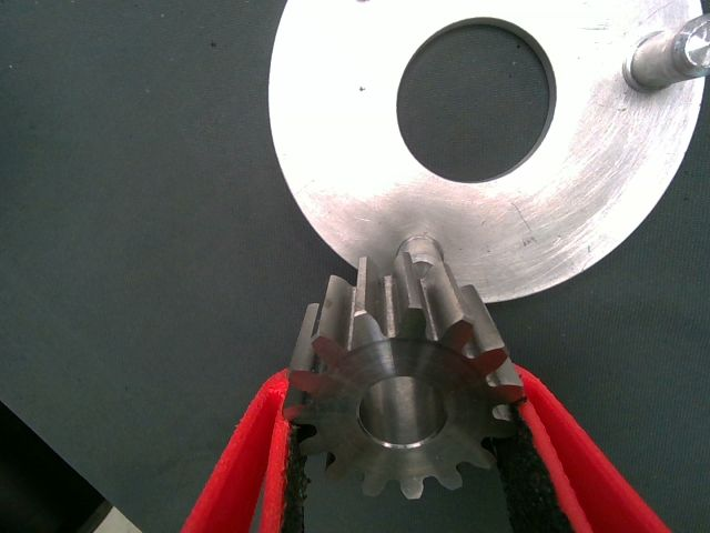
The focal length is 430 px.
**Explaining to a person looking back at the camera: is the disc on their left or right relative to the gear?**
left

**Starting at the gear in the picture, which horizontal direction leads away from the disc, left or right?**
left

